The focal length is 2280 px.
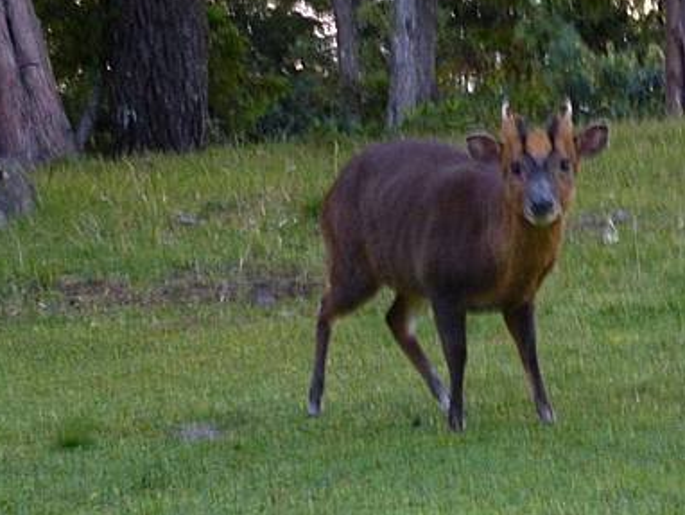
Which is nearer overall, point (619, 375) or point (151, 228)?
point (619, 375)

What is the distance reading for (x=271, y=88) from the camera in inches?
1234

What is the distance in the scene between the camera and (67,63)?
2773cm

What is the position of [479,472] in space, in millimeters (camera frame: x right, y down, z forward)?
(537, 842, 8910)

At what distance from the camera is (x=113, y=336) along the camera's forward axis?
43.8 feet

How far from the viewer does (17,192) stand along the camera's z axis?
17577 millimetres

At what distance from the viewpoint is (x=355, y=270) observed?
10.8 m

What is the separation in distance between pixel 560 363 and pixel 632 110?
45.6 feet

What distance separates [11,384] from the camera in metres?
12.2

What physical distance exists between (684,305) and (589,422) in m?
3.39

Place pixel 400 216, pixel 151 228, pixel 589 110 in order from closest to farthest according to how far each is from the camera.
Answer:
pixel 400 216
pixel 151 228
pixel 589 110

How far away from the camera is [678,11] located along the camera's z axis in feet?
74.3

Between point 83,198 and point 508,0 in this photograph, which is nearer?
point 83,198

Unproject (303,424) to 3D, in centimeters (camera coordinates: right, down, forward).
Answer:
(-18, 77, 1050)

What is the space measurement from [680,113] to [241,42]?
10.0 meters

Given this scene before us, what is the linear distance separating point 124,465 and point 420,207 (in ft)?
5.71

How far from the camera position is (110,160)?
68.0 ft

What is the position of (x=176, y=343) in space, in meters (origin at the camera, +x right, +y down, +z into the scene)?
(-0.94, 0.49, 12.99)

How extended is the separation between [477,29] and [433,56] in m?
13.3

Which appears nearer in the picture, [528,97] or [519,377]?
[519,377]

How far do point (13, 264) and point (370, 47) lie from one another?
2808cm

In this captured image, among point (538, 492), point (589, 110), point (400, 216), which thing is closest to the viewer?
point (538, 492)

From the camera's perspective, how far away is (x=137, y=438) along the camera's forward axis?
10.5 metres
